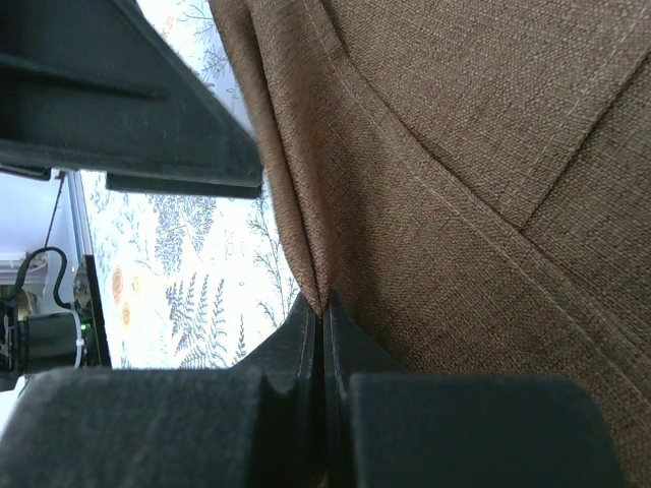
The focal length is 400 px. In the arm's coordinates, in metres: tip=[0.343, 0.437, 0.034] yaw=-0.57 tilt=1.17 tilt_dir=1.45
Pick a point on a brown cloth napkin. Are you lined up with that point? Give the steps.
Brown cloth napkin: pixel (455, 146)
Spot straight below the gripper: (351, 299)
Offset right in the picture ≈ 0.049 m
Offset up in the picture ≈ 0.050 m
Picture right, in the arm's axes = (cos(yaw), sin(yaw)) = (cos(-0.57), sin(-0.57)) = (0.842, -0.540)
Picture up, in the arm's axes = (-sin(yaw), cos(yaw)) = (0.540, 0.842)
Move = offset right × picture right + offset up × picture up = 0.049 × (0.842, -0.540) + 0.050 × (0.540, 0.842) = (0.068, 0.016) m
New position = tip + move = (0.343, 0.437) + (0.068, 0.016) = (0.411, 0.453) m
Length of the move = √(0.068² + 0.016²) = 0.070 m
Lined up (within 0.02 m)? 0.070 ≥ 0.02, so no
